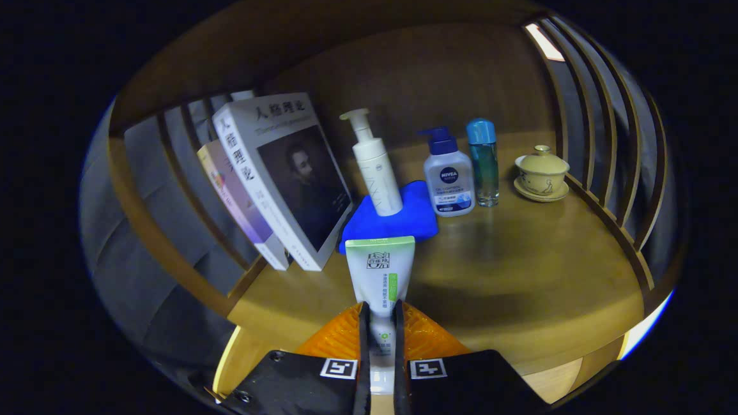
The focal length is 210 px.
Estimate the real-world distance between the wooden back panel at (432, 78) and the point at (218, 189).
36.3 cm

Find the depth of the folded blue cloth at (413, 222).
25.5 cm

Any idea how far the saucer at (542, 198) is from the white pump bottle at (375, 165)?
23.9 cm

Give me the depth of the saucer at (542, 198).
21.5 cm

